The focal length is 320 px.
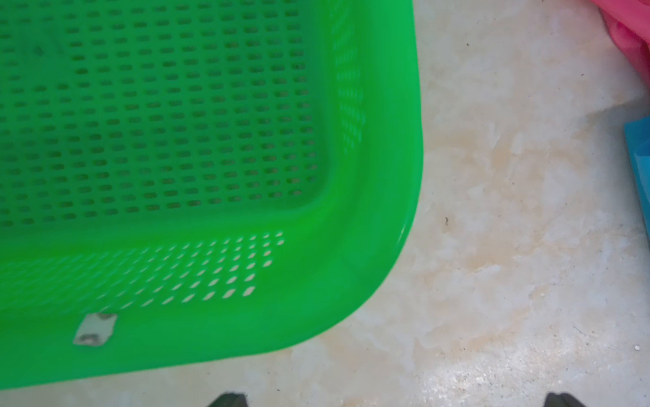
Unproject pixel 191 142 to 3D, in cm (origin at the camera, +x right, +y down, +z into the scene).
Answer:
(-7.4, -3.2, 20.2)

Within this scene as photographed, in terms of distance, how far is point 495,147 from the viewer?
17.9cm

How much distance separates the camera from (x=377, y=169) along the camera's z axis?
109mm

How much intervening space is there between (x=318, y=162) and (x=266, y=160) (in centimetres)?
3.0

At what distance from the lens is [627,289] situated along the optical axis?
0.173 m

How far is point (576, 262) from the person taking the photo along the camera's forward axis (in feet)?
0.580

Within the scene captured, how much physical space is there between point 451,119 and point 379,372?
0.511ft

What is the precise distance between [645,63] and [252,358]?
0.293 metres

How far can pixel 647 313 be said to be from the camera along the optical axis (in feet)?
0.566

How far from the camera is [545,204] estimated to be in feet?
0.582

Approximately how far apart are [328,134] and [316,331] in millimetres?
114

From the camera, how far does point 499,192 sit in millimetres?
181

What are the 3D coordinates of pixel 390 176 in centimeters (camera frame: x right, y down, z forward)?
(2.3, -0.8, 10.5)

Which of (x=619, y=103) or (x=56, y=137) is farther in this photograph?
(x=56, y=137)

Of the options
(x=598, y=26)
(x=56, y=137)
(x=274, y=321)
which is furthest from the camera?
(x=56, y=137)

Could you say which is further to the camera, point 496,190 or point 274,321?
point 496,190

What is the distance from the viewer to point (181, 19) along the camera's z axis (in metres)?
0.198

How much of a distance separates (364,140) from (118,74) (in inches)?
6.29

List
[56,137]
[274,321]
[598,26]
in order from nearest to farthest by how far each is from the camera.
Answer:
[274,321], [598,26], [56,137]

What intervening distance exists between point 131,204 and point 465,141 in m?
0.200

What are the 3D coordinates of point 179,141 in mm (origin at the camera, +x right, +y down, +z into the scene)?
(-81, -32, 203)

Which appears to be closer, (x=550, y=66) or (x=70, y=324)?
(x=70, y=324)

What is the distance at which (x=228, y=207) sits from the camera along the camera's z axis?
0.662 ft
